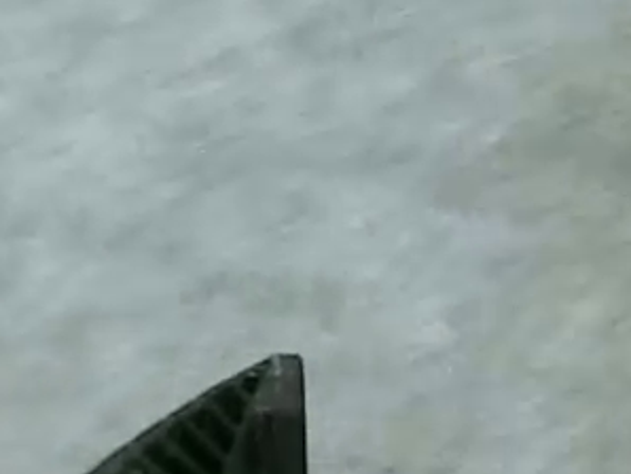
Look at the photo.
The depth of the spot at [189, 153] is 21.5 centimetres.
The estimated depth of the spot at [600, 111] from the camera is 22.0 centimetres.
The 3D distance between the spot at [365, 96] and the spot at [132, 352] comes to 7.8 centimetres.
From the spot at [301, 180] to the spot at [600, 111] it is 7.1 centimetres.
